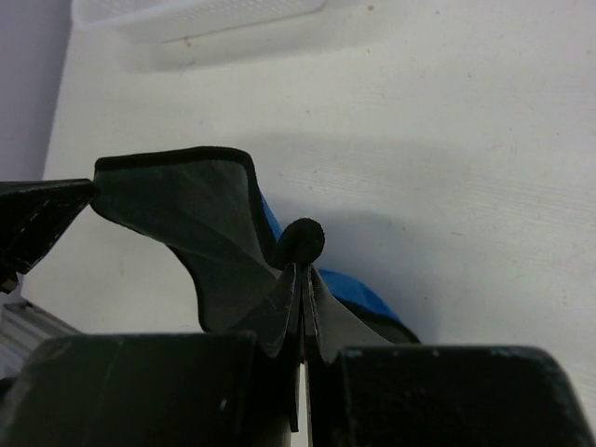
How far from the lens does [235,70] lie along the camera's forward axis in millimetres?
466

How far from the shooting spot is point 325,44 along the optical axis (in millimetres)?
408

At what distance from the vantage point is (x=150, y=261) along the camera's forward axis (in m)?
0.515

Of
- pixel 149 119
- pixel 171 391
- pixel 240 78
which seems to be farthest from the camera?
pixel 149 119

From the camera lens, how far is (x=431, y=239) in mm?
344

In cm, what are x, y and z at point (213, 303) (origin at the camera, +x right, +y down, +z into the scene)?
(-11.1, 8.9, 44.1)

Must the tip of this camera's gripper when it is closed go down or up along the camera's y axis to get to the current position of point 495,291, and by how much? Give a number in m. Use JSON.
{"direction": "down", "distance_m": 0.037}

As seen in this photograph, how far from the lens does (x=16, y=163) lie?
64.3 centimetres

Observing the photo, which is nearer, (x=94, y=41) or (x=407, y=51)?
(x=407, y=51)

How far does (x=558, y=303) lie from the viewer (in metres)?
0.296

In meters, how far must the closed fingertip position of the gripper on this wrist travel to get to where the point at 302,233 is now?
0.016

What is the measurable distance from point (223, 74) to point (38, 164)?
17.38 inches

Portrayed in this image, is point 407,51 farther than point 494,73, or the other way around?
point 407,51

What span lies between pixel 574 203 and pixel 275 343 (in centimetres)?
31.9

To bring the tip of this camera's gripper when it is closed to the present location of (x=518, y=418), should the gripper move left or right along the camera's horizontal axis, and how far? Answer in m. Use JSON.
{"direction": "right", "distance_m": 0.019}

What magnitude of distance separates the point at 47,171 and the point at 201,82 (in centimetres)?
37.5

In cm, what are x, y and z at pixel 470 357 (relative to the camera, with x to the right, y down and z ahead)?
(1.5, 1.2, 3.3)

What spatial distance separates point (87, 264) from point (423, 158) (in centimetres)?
53.2

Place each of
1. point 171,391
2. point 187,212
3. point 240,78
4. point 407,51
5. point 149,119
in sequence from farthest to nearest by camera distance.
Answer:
1. point 149,119
2. point 240,78
3. point 407,51
4. point 187,212
5. point 171,391

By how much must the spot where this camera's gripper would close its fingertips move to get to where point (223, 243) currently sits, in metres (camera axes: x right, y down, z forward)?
(-0.072, -0.005, 0.177)

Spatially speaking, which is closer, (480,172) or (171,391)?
(171,391)

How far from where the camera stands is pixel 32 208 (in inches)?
10.89

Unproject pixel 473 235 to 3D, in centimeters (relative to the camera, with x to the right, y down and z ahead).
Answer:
(15.1, 0.5, 32.8)

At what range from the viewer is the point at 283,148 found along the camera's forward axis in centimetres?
42.5

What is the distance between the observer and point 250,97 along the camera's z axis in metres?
0.452

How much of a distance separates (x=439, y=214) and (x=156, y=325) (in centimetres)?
39.4

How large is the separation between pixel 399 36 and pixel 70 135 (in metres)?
0.566
